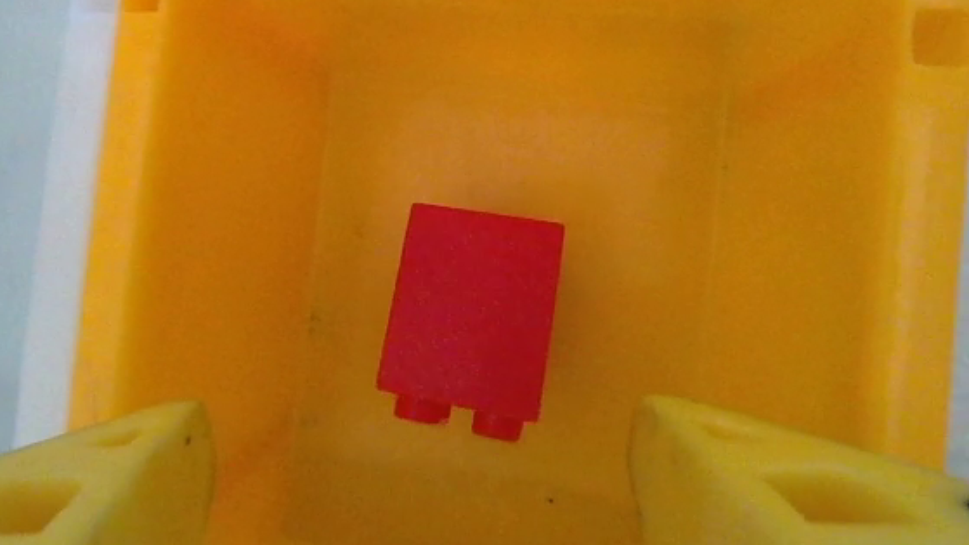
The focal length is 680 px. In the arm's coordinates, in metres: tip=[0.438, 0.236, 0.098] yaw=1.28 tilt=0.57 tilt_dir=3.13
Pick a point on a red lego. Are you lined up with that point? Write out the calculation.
Red lego: pixel (468, 335)
Going straight down, the gripper lands at: (456, 373)
Error right in the picture ≈ 0.002 m
Error up in the picture ≈ 0.007 m
Picture right, in the arm's axes = (cos(yaw), sin(yaw)) = (cos(1.28), sin(1.28)) = (0.287, 0.958)
Picture up, in the arm's axes = (-sin(yaw), cos(yaw)) = (-0.958, 0.287)
Move = error right × picture right + error up × picture up = 0.002 × (0.287, 0.958) + 0.007 × (-0.958, 0.287) = (-0.006, 0.004) m
Goal = tip + move = (0.438, 0.236) + (-0.006, 0.004) = (0.432, 0.240) m
Distance to move = √((-0.006)² + 0.004²) = 0.007 m
Lined up (within 0.02 m)? 0.007 < 0.02, so yes
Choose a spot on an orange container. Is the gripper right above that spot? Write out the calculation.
Orange container: pixel (652, 18)
Going straight down, the gripper lands at: (456, 373)
Error right in the picture ≈ 0.045 m
Error up in the picture ≈ 0.078 m
Picture right, in the arm's axes = (cos(yaw), sin(yaw)) = (cos(1.28), sin(1.28)) = (0.287, 0.958)
Picture up, in the arm's axes = (-sin(yaw), cos(yaw)) = (-0.958, 0.287)
Move = error right × picture right + error up × picture up = 0.045 × (0.287, 0.958) + 0.078 × (-0.958, 0.287) = (-0.062, 0.065) m
Goal = tip + move = (0.438, 0.236) + (-0.062, 0.065) = (0.376, 0.301) m
Distance to move = √((-0.062)² + 0.065²) = 0.090 m
Lined up (within 0.02 m)? 0.090 ≥ 0.02, so no
